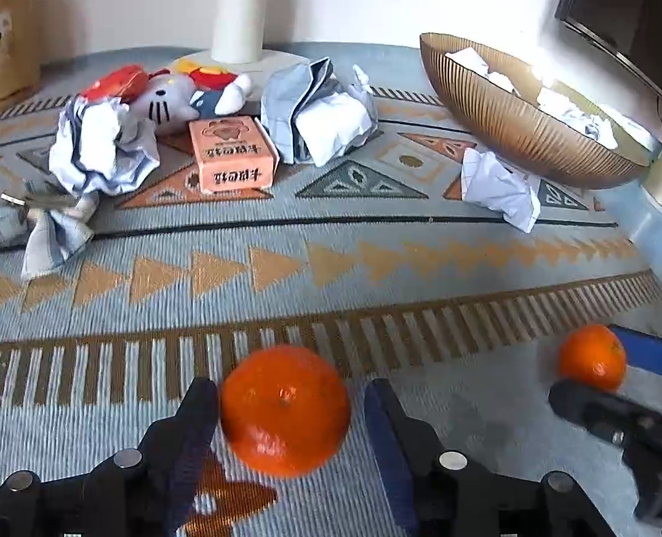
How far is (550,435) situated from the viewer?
13.6 cm

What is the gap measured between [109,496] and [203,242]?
0.131 metres

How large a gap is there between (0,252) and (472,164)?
0.295 meters

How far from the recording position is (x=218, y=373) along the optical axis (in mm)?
128

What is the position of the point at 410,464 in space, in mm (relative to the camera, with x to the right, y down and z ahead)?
(19, 43, 74)

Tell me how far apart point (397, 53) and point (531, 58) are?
0.239m

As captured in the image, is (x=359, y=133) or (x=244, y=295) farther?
(x=359, y=133)

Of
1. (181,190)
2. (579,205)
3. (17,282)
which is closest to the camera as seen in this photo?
(17,282)

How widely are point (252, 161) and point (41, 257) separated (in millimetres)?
117

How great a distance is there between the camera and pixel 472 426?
0.133 m

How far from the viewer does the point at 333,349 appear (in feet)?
0.477

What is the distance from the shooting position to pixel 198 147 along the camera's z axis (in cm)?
19.1

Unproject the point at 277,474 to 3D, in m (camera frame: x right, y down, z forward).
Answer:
(-0.014, 0.059, 0.097)

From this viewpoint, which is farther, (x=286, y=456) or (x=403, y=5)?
(x=403, y=5)

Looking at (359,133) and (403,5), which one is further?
(403,5)

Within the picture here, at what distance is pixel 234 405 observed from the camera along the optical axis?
0.315 ft

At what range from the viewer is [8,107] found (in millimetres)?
243

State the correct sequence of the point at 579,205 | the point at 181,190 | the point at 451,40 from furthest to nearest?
the point at 451,40, the point at 579,205, the point at 181,190

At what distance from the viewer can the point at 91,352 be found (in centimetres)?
12.0

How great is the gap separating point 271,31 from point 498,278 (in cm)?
35.9

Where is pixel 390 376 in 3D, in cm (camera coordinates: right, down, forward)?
(2.4, 4.2, 14.2)

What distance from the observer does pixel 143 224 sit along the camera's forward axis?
0.560ft

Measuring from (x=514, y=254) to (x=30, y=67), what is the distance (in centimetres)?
45.2
